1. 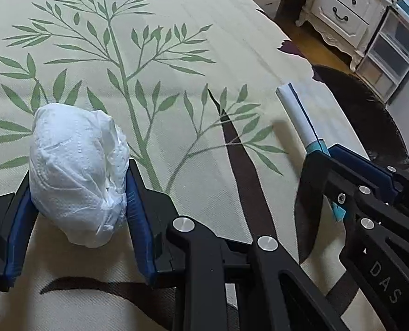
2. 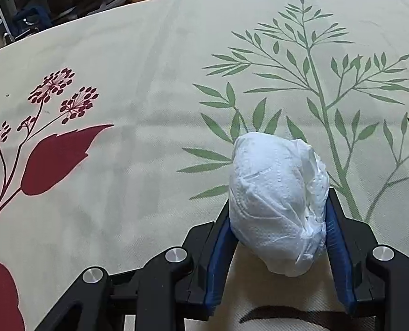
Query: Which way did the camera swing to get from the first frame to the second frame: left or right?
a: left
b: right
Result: a
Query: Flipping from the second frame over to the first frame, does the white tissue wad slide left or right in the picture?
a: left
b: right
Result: a
